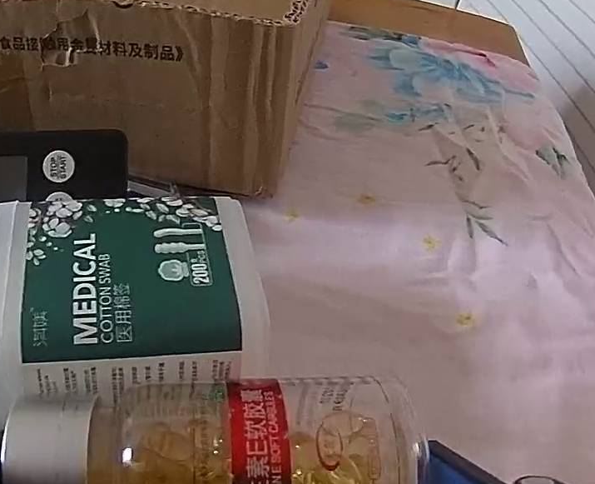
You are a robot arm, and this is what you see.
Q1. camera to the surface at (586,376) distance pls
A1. 0.20 m

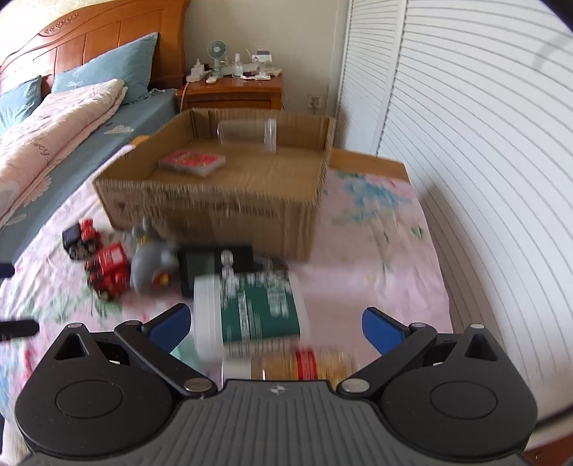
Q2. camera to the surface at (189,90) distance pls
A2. 0.98 m

